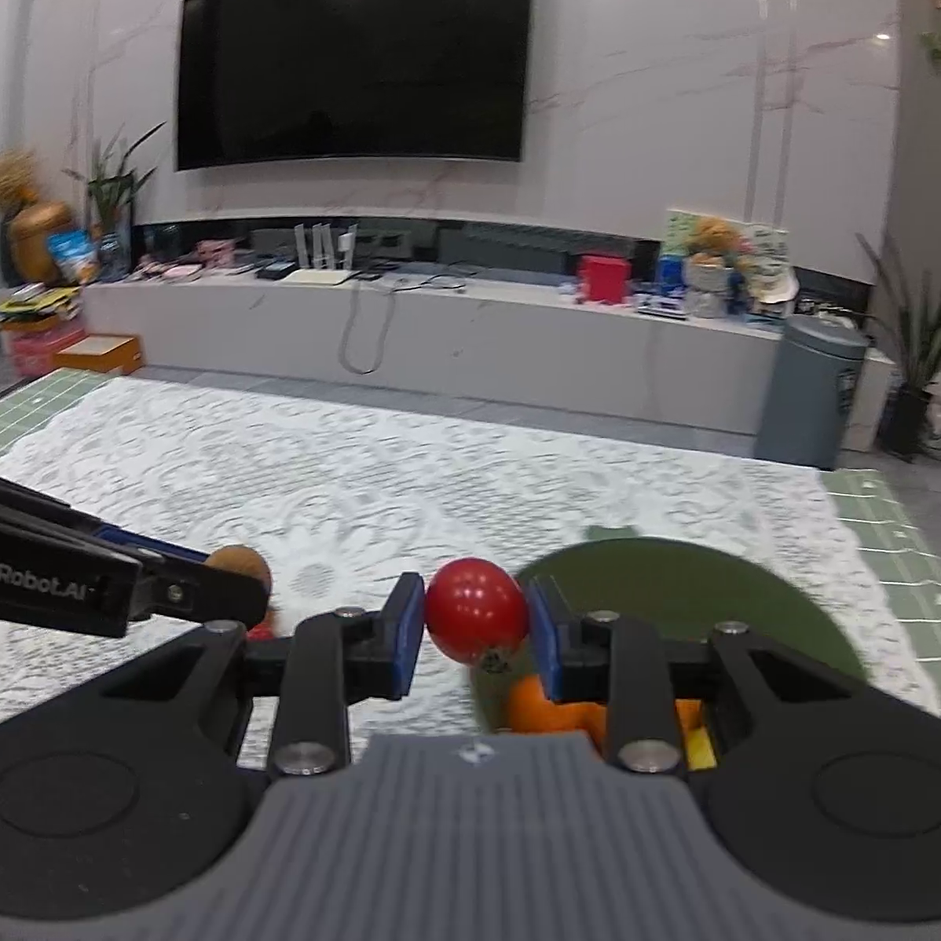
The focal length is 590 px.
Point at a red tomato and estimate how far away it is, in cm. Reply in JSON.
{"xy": [476, 605], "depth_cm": 13.4}
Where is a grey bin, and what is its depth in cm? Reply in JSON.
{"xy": [821, 357], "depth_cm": 126.6}
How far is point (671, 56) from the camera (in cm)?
141.8
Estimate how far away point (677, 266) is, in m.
1.686
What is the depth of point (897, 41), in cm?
119.4
